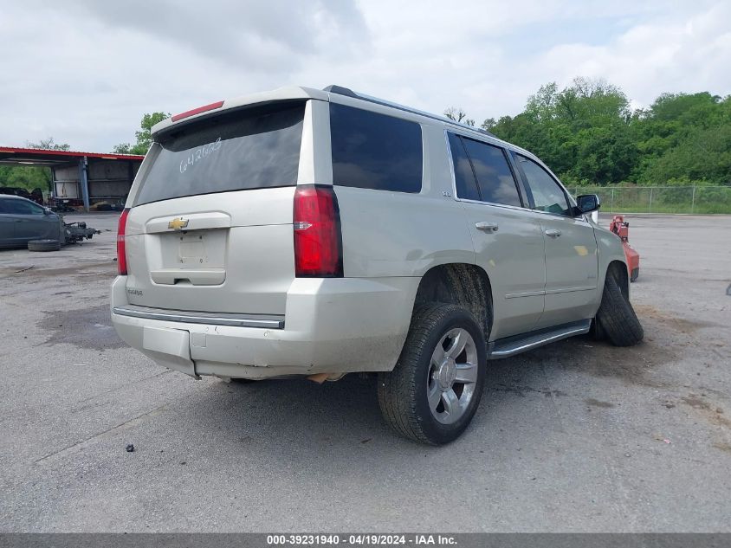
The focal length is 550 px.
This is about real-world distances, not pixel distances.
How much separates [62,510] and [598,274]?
447 cm

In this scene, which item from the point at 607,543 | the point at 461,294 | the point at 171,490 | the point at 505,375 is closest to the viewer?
the point at 607,543

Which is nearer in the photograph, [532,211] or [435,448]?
[435,448]

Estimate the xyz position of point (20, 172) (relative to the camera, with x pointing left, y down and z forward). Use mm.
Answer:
(46251, -13577, 73101)

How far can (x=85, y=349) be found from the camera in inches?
214

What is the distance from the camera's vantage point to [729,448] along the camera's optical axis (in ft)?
10.2

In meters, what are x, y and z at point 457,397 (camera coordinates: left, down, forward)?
(-0.57, 0.77, 3.37)

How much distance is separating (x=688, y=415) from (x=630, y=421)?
0.42m

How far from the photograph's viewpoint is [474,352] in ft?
11.3

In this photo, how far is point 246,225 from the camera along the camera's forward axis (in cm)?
276

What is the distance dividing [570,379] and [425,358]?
1.96m

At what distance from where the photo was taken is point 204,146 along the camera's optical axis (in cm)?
327

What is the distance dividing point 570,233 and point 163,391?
11.7ft

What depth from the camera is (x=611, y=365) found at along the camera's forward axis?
4.74m

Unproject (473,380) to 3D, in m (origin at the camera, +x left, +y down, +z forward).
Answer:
(-0.67, 0.67, 3.41)

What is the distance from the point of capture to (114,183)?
1829 inches

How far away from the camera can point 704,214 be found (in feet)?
131

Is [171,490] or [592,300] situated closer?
[171,490]

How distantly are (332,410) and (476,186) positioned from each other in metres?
1.85

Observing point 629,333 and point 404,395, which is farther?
point 629,333

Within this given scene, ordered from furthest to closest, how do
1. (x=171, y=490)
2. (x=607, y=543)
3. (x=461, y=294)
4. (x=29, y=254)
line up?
(x=29, y=254)
(x=461, y=294)
(x=171, y=490)
(x=607, y=543)

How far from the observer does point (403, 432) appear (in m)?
3.07

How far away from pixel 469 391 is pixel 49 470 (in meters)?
2.44
